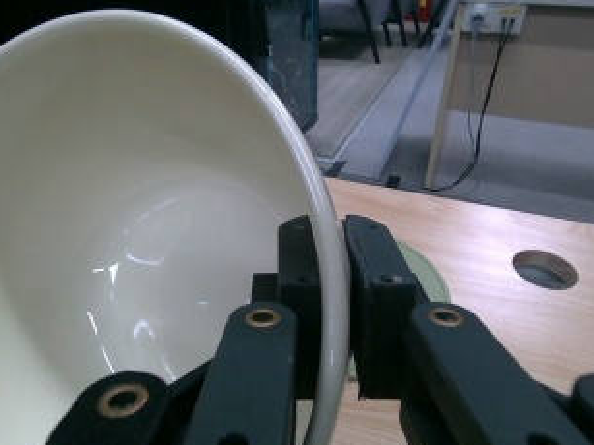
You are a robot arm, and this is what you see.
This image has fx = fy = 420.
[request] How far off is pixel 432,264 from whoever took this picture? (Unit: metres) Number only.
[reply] 0.36
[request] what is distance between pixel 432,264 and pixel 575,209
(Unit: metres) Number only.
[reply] 1.47
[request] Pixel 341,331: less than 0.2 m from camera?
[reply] Yes.
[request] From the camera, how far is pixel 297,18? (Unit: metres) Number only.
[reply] 1.59
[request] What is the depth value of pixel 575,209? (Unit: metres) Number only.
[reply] 1.52
